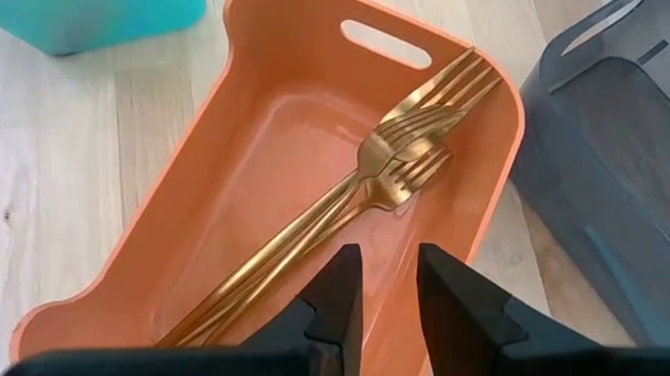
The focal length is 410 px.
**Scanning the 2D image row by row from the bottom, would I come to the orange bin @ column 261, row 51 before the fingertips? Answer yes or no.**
No.

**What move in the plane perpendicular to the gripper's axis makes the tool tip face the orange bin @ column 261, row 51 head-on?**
Left: 5.6 centimetres; up: 5.4 centimetres.

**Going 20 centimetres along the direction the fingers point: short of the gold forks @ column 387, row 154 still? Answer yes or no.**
No.

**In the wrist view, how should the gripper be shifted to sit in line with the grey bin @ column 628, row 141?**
Right: 16.8 centimetres; up: 0.0 centimetres.

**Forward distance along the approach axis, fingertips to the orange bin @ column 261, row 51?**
~13.7 centimetres.

